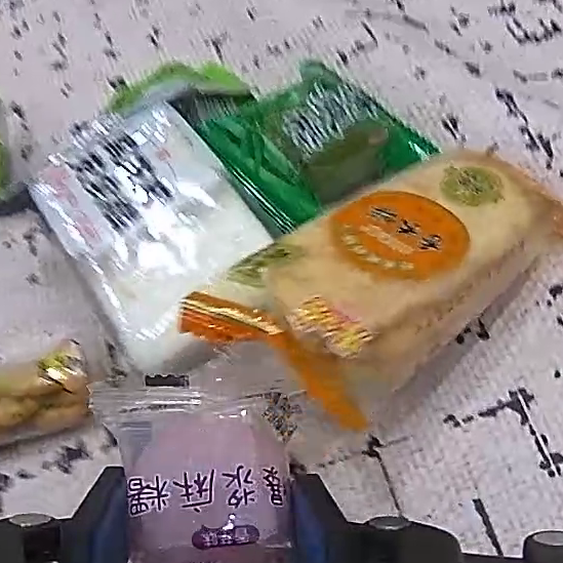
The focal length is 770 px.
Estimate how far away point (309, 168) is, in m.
0.21
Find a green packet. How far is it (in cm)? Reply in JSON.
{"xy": [303, 147], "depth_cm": 20.8}
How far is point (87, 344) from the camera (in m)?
0.22
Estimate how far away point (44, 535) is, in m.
0.10
